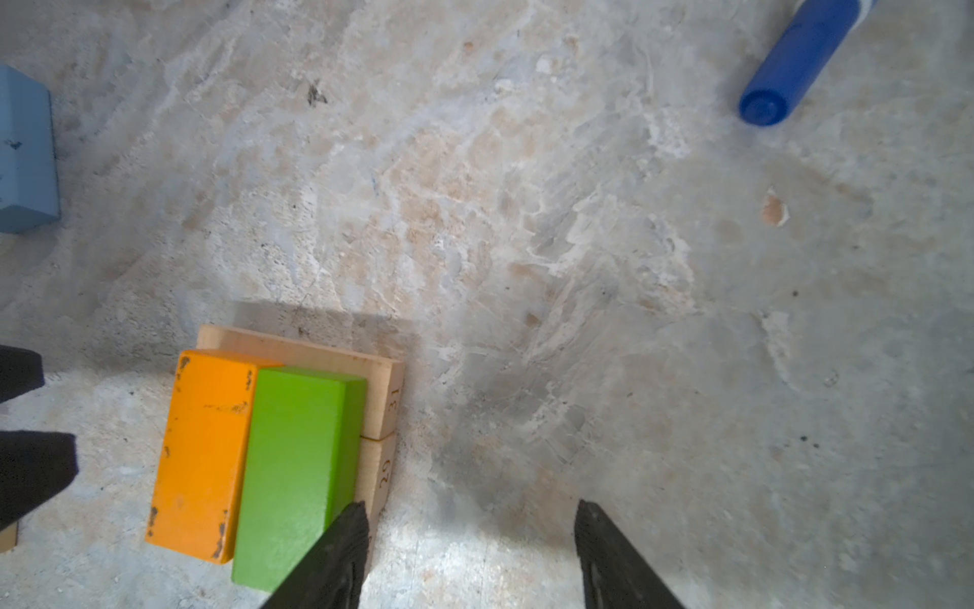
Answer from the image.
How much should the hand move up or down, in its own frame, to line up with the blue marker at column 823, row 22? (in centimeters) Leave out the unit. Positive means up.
11.7
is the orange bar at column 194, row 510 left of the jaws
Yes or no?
Yes
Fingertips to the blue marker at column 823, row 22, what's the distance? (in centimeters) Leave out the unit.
17.2
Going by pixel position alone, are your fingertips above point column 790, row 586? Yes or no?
Yes
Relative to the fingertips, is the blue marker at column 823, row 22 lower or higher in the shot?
Higher
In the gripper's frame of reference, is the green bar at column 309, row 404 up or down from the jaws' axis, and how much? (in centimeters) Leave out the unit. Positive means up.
2.2
